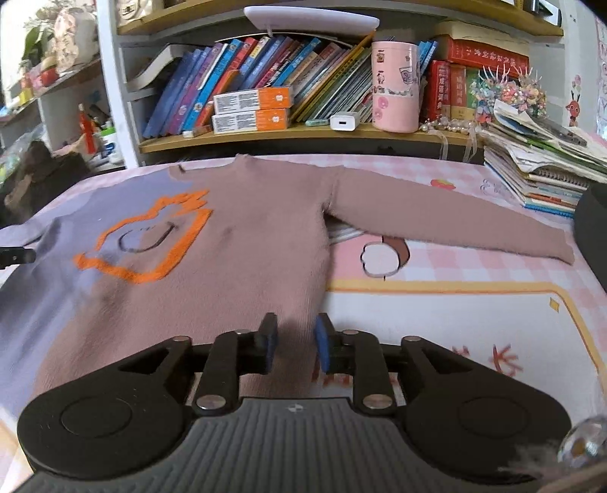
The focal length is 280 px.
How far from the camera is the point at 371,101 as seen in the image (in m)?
0.470

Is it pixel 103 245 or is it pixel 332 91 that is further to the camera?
pixel 332 91

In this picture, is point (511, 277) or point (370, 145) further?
point (370, 145)

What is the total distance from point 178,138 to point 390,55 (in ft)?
1.459

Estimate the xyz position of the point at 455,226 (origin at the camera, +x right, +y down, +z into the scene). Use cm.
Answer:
(15.6, -2.6, 24.3)

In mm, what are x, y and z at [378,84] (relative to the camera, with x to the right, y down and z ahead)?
(141, -283, 400)

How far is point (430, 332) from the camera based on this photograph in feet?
0.531

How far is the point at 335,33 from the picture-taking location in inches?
15.55

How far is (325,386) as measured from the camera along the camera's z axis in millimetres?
130

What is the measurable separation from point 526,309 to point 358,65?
48.6 centimetres

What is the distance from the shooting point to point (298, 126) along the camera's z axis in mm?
491

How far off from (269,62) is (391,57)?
232 millimetres

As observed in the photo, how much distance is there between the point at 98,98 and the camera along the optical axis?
71.8 cm

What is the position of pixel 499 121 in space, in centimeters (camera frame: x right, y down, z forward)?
(34.5, -22.1, 34.6)

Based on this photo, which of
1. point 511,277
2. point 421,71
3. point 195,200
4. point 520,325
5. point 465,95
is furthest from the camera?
point 465,95

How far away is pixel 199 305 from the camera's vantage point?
168 mm

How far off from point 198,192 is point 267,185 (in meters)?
0.093

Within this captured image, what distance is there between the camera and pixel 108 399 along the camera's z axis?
49 mm

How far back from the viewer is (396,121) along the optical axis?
16.56 inches

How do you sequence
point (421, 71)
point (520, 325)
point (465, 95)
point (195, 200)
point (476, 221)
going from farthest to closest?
point (465, 95), point (421, 71), point (195, 200), point (476, 221), point (520, 325)

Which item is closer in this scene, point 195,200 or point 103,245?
point 103,245

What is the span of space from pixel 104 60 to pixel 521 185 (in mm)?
779

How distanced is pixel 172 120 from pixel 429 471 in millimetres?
691
